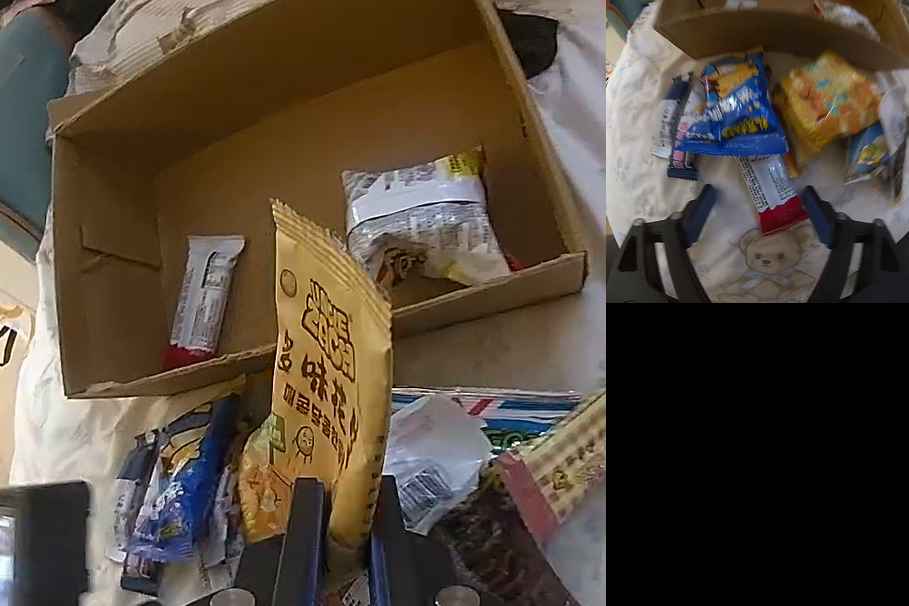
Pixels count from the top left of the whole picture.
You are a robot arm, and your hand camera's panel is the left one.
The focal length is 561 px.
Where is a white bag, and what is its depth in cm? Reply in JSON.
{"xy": [422, 222], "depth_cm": 25.1}
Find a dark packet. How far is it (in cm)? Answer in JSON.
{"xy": [512, 565], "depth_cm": 19.6}
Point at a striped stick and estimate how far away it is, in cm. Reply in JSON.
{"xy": [603, 439], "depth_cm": 20.7}
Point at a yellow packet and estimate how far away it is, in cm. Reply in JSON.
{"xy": [330, 328], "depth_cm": 10.8}
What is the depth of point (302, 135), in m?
0.354
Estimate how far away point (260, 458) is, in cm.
26.7
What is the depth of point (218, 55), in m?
0.288
